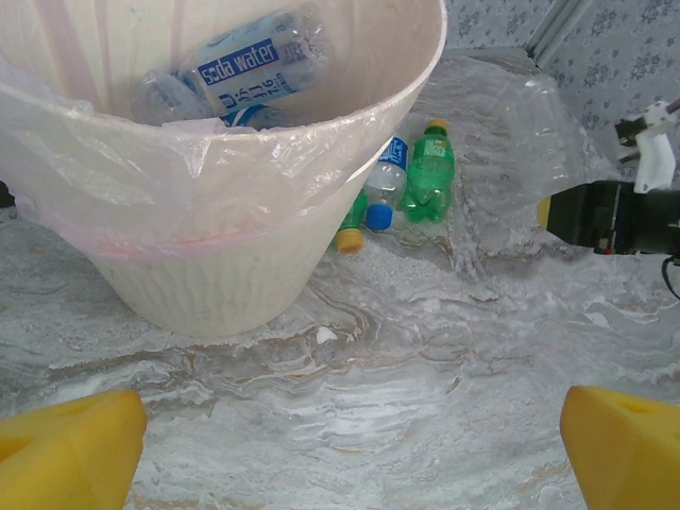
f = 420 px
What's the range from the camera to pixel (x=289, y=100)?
40.2 centimeters

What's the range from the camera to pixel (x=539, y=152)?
67.0 centimeters

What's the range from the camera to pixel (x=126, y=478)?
8.8 centimeters

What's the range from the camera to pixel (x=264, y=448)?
37.4 centimeters

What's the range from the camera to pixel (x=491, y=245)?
55.1 centimeters

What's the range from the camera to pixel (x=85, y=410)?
7.9 centimeters

